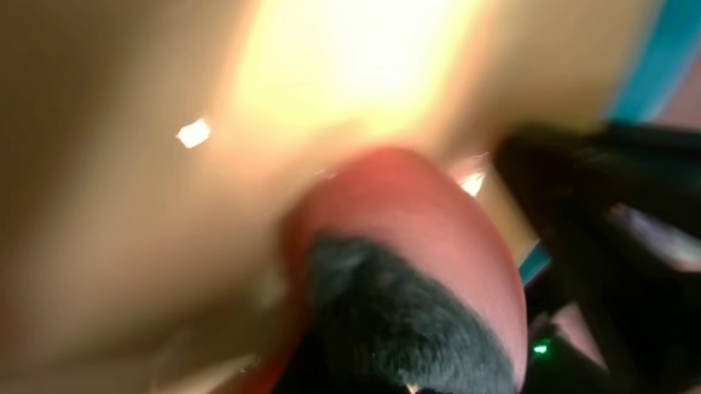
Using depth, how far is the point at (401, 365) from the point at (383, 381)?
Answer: 0.4 centimeters
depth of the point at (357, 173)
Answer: 7.2 centimeters
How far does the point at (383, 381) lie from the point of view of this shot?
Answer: 6.4 centimeters
